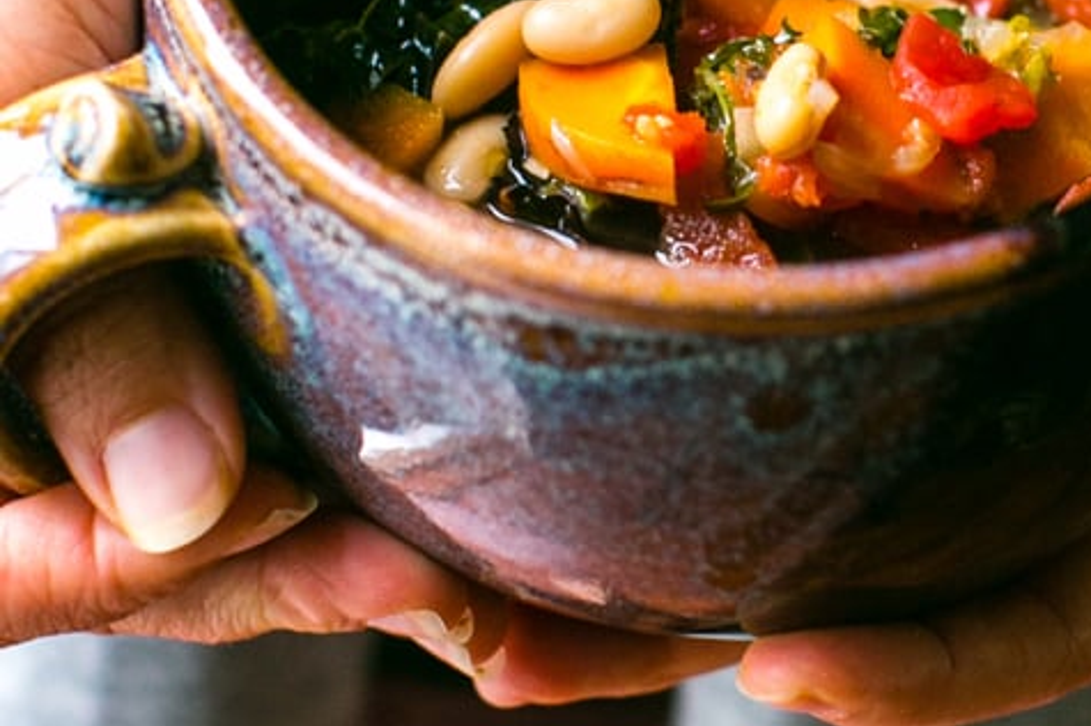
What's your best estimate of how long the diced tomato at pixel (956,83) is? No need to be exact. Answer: About 17 mm
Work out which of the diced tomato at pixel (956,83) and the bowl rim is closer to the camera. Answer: The bowl rim
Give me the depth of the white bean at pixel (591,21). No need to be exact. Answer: About 324 mm
